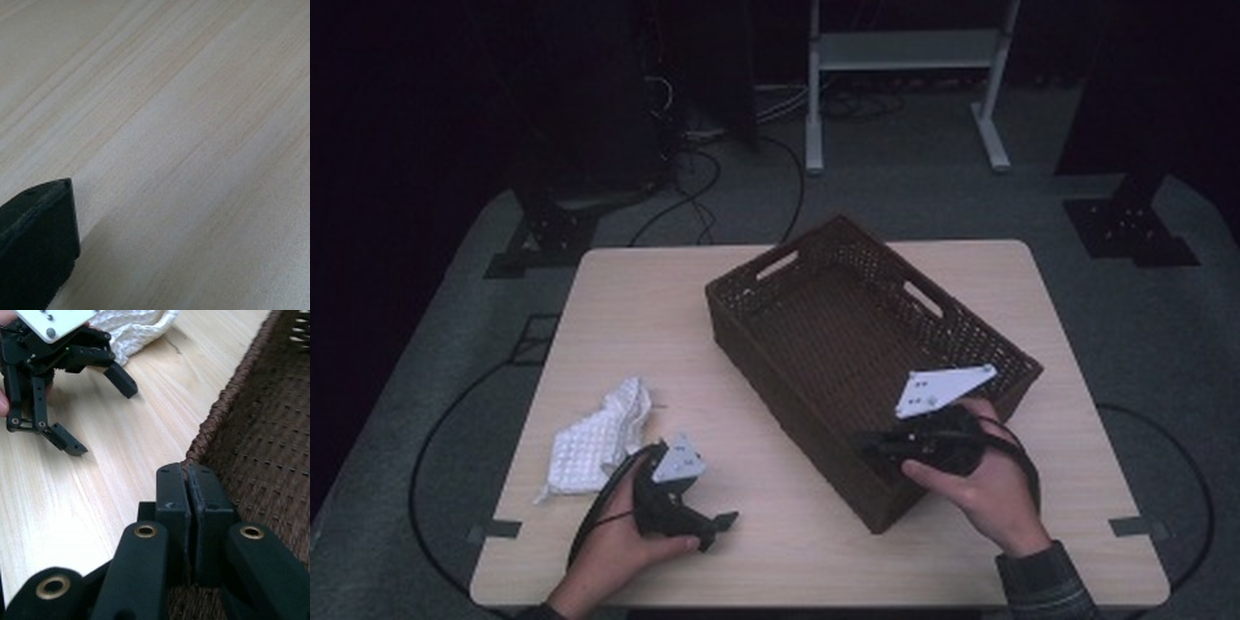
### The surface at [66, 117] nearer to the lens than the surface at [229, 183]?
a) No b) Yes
a

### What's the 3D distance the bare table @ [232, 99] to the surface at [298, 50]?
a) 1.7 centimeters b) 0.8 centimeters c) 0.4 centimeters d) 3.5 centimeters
d

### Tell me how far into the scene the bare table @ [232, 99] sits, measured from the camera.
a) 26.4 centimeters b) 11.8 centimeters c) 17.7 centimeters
b

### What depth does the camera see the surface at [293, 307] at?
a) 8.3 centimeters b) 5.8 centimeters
a

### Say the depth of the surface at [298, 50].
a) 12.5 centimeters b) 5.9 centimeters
a

